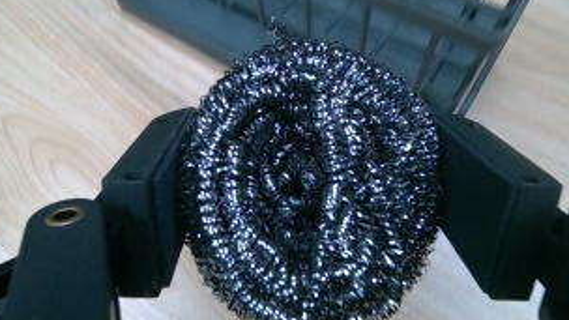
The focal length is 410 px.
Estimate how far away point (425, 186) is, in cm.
8.4
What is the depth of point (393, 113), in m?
0.085
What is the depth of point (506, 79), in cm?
23.6
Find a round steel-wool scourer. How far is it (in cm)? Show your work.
Pixel: (309, 169)
Edges: (183, 145), (437, 230)
Apparent span = sqrt((437 - 183)^2 + (230 - 145)^2) = 268 px
True span ≈ 5.5 cm
Distance from the camera = focal length * true span / apparent span = 410 * 5.5 / 268 = 8.4 cm
